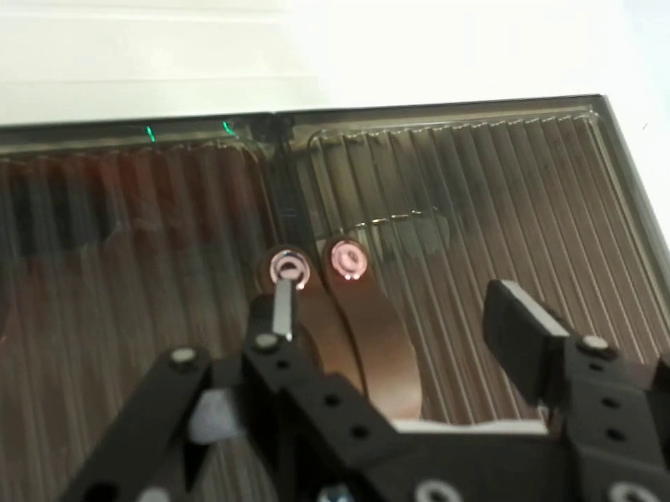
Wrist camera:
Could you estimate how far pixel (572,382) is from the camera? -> 11.1 cm.
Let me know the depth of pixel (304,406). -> 9.2 cm.
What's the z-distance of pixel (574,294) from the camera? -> 25.0 cm.
